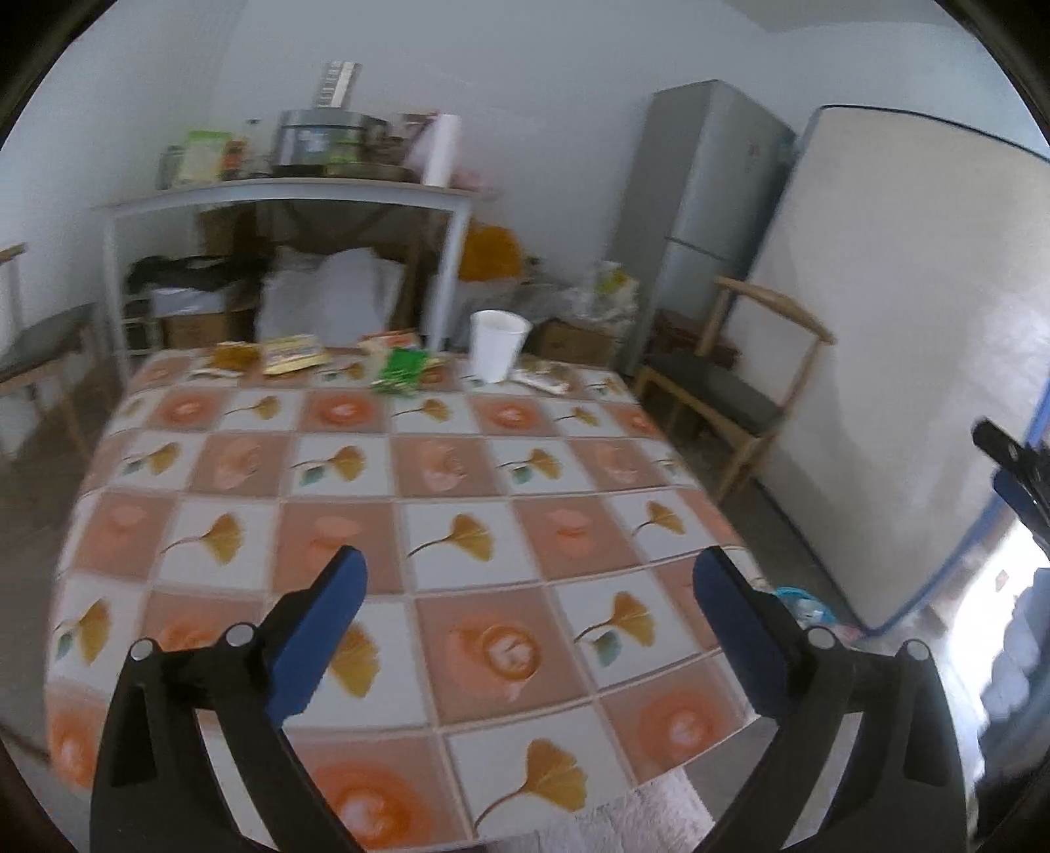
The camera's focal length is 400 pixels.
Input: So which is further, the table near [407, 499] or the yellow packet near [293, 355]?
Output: The yellow packet.
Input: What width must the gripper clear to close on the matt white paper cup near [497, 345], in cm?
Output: 7.0 centimeters.
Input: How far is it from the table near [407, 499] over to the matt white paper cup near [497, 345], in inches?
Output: 10.5 inches.
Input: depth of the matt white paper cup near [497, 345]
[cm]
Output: 51.9 centimeters.
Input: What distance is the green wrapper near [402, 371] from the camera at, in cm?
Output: 46.8 centimeters.
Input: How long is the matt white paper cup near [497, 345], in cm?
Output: 10.5 centimeters.
